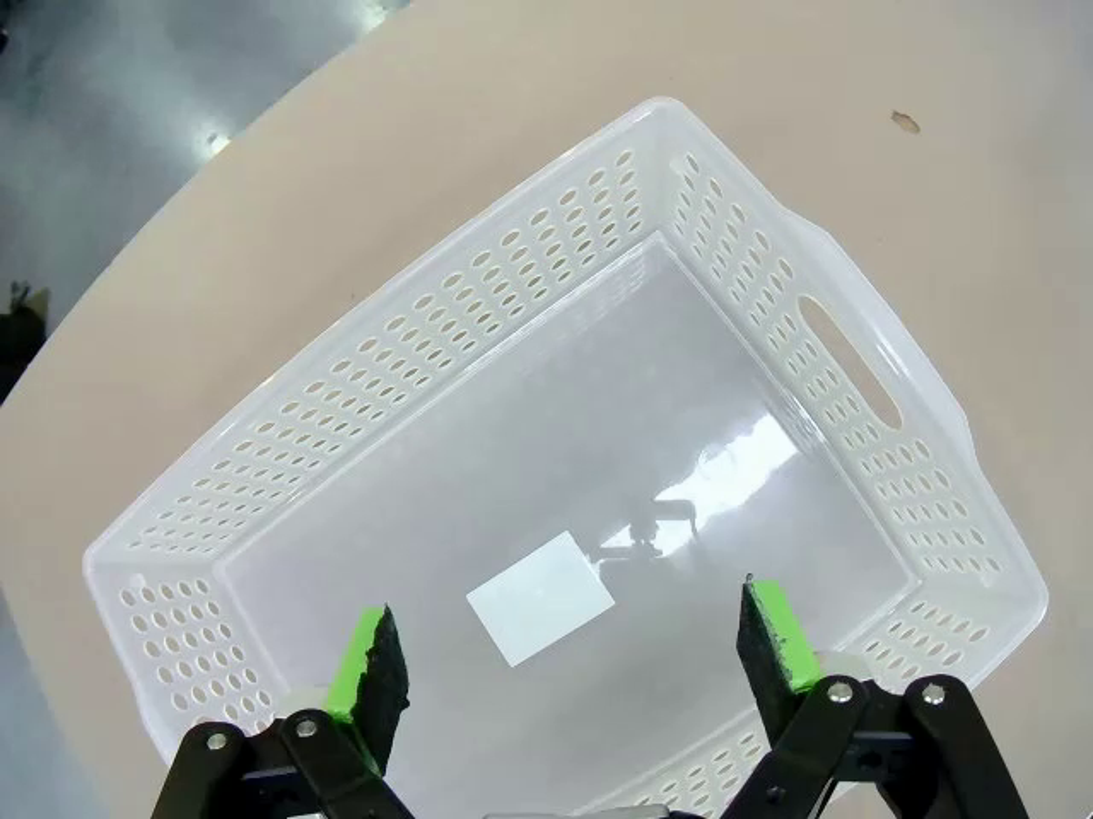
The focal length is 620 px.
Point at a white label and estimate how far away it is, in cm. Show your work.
Pixel: (542, 598)
Edge pixels: (489, 633), (594, 565)
Span in pixels = √((594 - 489)² + (633 - 565)²) = 125 px
Real span ≈ 5.1 cm
Depth = focal length × real span / span in pixels = 620 × 5.1 / 125 = 25.3 cm
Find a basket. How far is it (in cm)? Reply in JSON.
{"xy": [429, 326], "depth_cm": 21.4}
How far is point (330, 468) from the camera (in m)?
0.26
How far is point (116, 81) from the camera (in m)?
1.46
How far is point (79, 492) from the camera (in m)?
0.28
